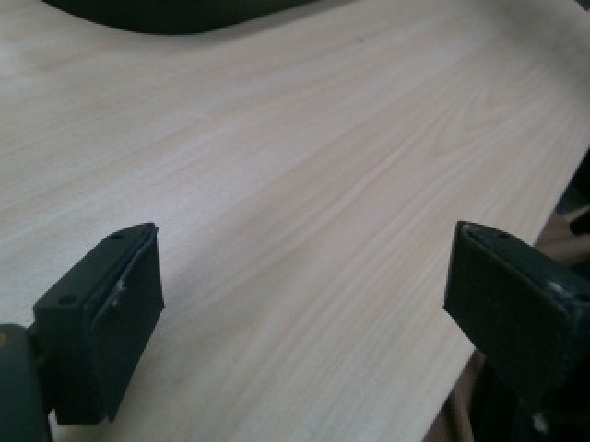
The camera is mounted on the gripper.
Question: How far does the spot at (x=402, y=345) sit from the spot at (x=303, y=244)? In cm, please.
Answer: About 5.6 cm

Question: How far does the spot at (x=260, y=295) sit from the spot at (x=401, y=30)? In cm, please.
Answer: About 21.0 cm

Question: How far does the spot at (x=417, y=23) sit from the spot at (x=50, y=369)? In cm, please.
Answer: About 29.5 cm

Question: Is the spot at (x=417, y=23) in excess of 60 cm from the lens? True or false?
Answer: False

